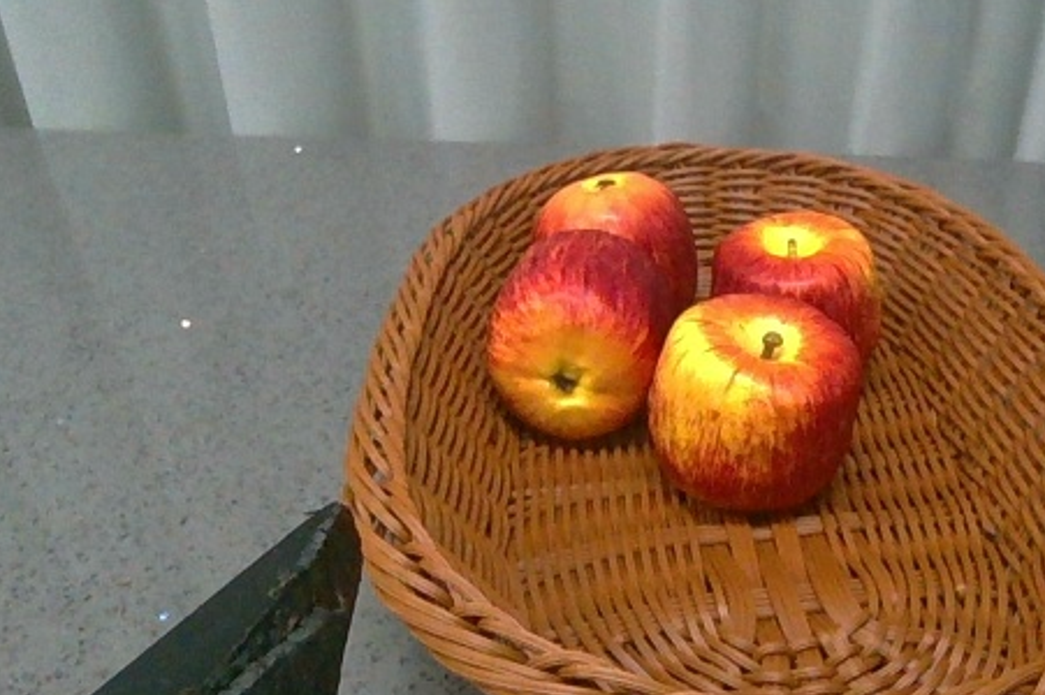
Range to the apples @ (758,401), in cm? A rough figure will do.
28 cm from the camera.
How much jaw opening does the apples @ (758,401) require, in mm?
The apples @ (758,401): about 63 mm.
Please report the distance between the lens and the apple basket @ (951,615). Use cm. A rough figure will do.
The camera is 27 cm from the apple basket @ (951,615).
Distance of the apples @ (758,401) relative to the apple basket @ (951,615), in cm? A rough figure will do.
8 cm or so.
